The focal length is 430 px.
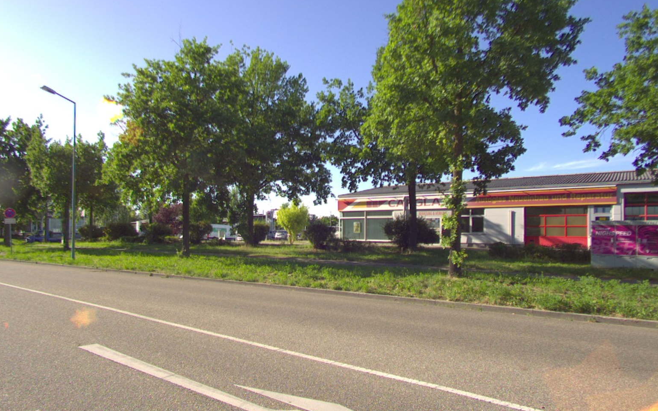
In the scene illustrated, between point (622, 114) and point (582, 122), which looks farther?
point (582, 122)

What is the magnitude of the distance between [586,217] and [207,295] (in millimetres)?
25615

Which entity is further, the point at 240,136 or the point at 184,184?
the point at 240,136

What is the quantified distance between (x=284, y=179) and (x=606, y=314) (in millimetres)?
21897

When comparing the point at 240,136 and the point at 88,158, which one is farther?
the point at 88,158

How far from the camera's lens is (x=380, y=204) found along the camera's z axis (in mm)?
35323

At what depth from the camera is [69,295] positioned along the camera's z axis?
9.91m

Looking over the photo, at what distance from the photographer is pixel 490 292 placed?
10251 mm

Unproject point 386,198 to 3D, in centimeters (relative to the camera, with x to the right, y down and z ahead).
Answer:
(454, -54, 3501)

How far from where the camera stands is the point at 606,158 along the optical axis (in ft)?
54.2

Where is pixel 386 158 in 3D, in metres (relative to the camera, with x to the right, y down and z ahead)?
(2.54, -2.01, 19.45)

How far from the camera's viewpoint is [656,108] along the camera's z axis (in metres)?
15.0

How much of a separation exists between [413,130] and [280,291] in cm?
769

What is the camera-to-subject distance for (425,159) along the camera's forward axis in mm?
18305

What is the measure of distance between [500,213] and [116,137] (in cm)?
2463

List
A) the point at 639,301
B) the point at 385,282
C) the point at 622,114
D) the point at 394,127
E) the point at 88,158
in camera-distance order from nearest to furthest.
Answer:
1. the point at 639,301
2. the point at 385,282
3. the point at 394,127
4. the point at 622,114
5. the point at 88,158

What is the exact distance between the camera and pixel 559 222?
94.2 ft

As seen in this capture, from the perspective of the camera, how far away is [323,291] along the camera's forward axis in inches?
460

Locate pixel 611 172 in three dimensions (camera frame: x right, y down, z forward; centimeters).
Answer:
(2073, -231, 3362)

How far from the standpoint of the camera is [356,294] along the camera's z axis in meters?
11.2

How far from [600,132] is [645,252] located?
468 centimetres

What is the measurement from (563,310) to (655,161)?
1446cm

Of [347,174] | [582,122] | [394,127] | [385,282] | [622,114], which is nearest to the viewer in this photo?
[385,282]
